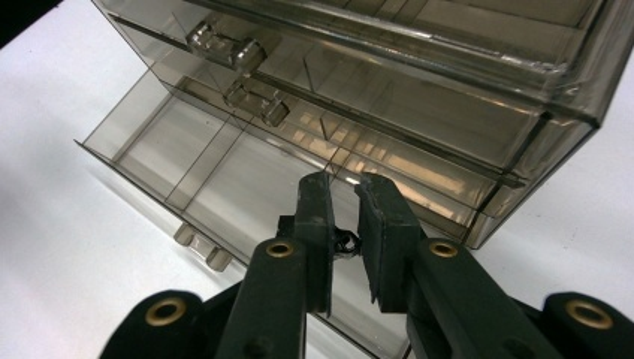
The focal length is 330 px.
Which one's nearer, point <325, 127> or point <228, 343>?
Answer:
Pretty sure it's point <228, 343>.
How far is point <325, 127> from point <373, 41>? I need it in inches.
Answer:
About 2.4 inches.
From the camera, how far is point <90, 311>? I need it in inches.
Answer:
It's 7.2 inches away.
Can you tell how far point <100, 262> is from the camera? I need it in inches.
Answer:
About 7.7 inches from the camera.
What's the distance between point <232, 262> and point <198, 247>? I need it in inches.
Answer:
They're about 0.8 inches apart.
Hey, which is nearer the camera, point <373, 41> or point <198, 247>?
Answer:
The closer one is point <373, 41>.
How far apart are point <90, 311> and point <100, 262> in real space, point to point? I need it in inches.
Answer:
Close to 1.1 inches.
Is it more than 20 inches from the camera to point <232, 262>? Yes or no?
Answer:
No.
